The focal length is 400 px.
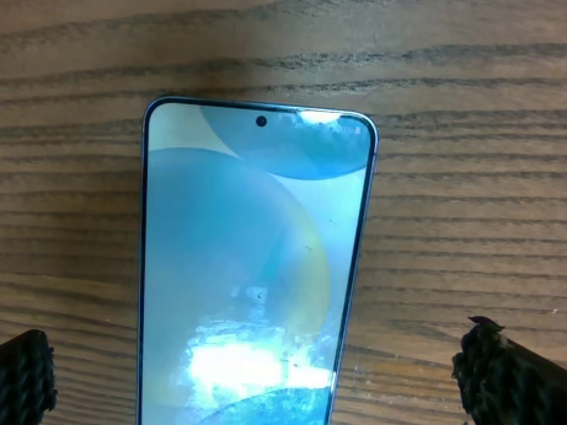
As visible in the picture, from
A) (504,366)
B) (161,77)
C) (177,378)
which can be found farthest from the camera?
(177,378)

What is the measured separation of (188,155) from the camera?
130 millimetres

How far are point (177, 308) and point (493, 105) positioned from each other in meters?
0.132

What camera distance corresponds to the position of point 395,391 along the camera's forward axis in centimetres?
16.8

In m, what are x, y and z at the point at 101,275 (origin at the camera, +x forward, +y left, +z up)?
(0.144, 0.069, -0.024)

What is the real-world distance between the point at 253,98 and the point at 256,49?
16 mm

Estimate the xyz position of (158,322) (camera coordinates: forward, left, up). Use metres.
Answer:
(0.144, 0.047, -0.041)

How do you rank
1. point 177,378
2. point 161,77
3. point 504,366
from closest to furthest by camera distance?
point 504,366
point 161,77
point 177,378

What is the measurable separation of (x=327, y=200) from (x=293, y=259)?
24 millimetres

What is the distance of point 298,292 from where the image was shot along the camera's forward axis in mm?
145

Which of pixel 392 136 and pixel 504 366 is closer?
pixel 504 366

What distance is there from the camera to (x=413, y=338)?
163 mm

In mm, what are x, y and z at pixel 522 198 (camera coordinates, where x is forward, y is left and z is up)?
(153, -86, 5)

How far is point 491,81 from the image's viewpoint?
0.141m

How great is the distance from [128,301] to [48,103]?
3.03 inches

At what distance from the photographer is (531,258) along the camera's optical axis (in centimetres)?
15.9

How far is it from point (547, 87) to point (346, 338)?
0.114 m

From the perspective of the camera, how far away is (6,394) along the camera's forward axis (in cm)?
7.1

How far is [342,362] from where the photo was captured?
163 mm

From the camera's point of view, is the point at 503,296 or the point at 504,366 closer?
the point at 504,366

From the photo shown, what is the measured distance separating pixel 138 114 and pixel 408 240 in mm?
107

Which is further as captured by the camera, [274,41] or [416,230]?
[416,230]

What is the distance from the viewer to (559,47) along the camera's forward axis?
140 millimetres
